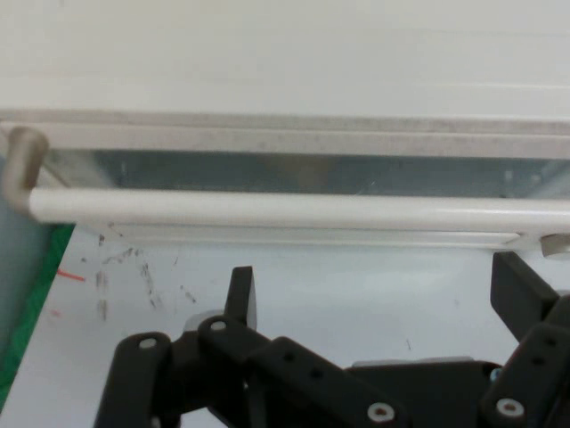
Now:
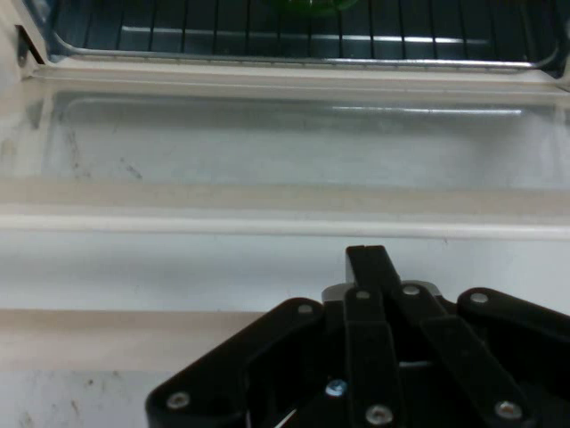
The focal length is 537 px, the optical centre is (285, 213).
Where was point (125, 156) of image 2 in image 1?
[183, 283]
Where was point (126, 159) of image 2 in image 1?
[184, 285]
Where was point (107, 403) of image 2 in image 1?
out of view
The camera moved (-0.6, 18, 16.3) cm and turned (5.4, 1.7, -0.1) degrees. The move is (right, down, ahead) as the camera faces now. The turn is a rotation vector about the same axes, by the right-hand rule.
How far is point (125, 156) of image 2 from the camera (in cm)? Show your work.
In image 1: (183, 283)
Lens distortion: small
With the camera's turn undone = (183, 283) rotated by (-5.4, -1.7, 0.1) degrees = (164, 336)
Parallax in y = 336 - 156 = 180 px
Pixels from centre = 336 - 213 = 123 px
Depth = (focal length × move down - pixels from centre × move ahead) / parallax = (537 × 18 - 123 × 16.3) / 180 = (9666 - 2004.9) / 180 = 7661.1 / 180 = 42.6 cm
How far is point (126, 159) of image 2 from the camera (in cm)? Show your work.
In image 1: (184, 285)
Lens distortion: small
With the camera's turn undone = (184, 285) rotated by (-5.4, -1.7, 0.1) degrees = (165, 338)
Parallax in y = 338 - 159 = 179 px
Pixels from centre = 338 - 213 = 125 px
Depth = (focal length × move down - pixels from centre × move ahead) / parallax = (537 × 18 - 125 × 16.3) / 179 = (9666 - 2037.5) / 179 = 7628.5 / 179 = 42.6 cm
